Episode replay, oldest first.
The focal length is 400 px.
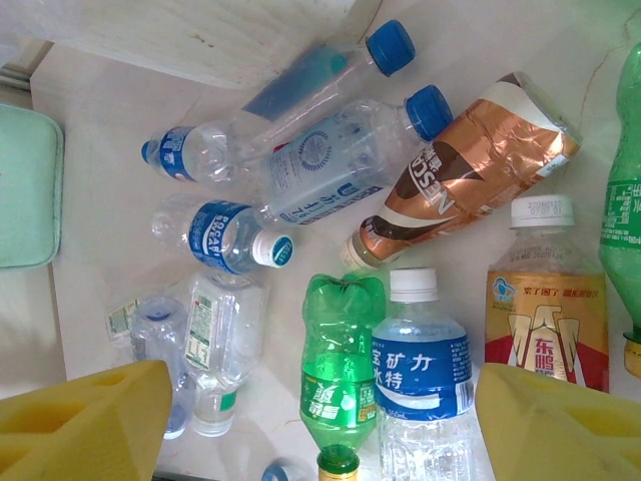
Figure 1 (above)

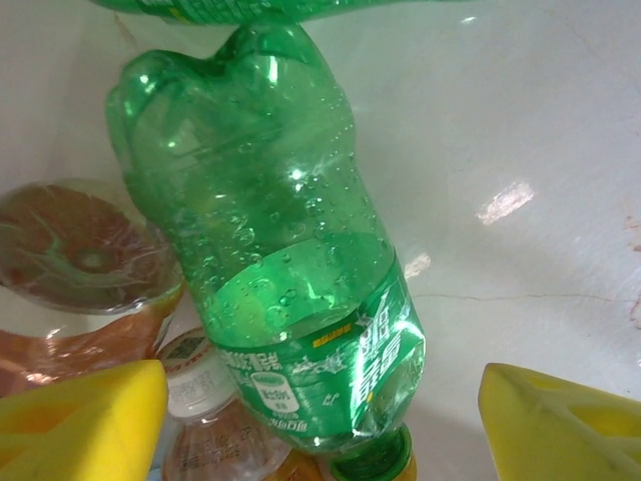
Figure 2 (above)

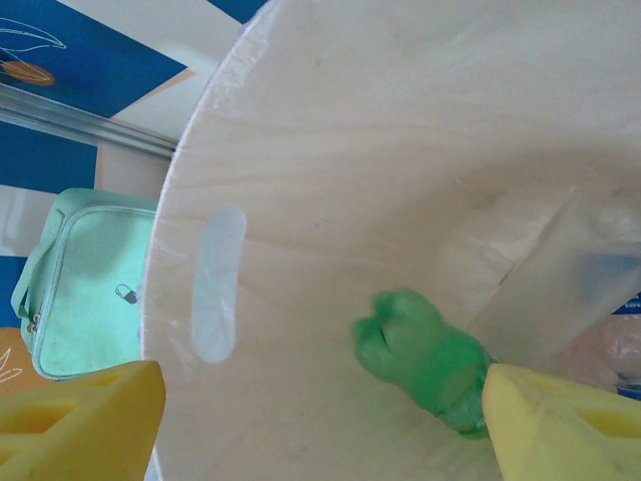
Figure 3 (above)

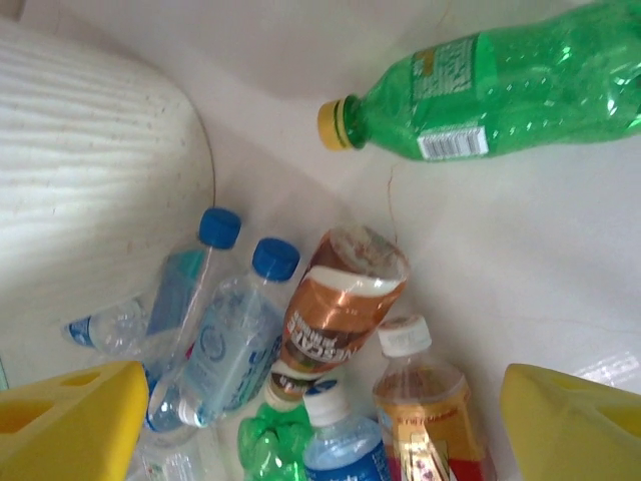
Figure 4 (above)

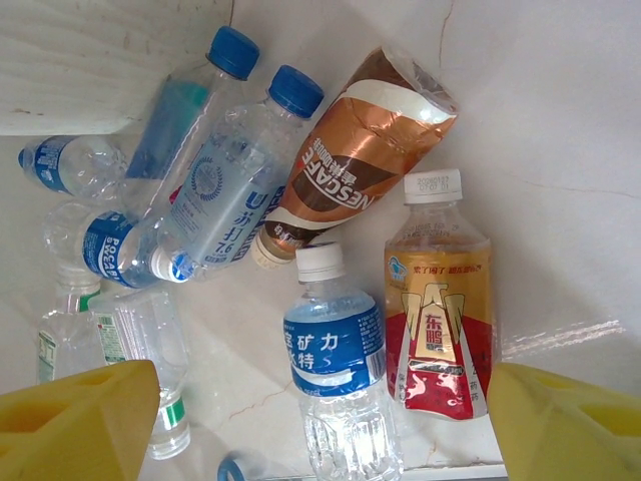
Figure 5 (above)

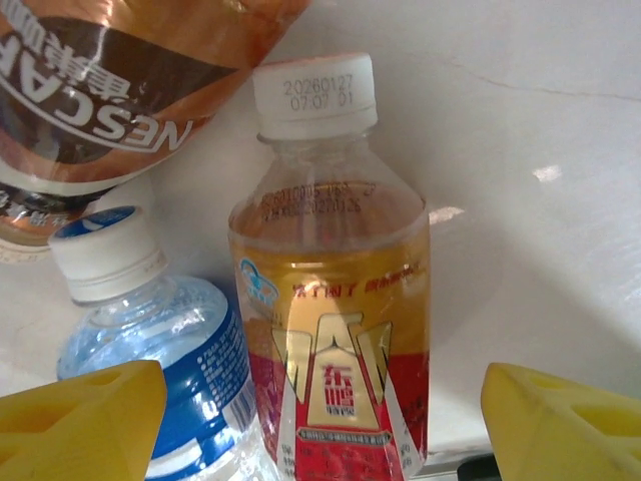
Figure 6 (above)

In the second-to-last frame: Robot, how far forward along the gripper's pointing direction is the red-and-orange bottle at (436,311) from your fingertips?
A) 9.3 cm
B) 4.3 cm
A

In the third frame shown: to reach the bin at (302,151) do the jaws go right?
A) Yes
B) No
B

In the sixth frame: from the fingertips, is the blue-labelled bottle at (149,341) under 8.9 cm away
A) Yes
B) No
A

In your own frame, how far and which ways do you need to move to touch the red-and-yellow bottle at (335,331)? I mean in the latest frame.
0.3 cm right, 0.8 cm up, 0.8 cm forward

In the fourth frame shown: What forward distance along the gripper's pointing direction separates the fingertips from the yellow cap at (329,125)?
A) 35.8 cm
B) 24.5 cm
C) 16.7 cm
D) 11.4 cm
C

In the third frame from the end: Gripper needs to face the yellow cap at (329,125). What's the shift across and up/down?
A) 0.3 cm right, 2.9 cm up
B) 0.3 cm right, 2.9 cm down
A

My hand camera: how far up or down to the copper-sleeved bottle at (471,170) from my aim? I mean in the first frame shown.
1.1 cm up

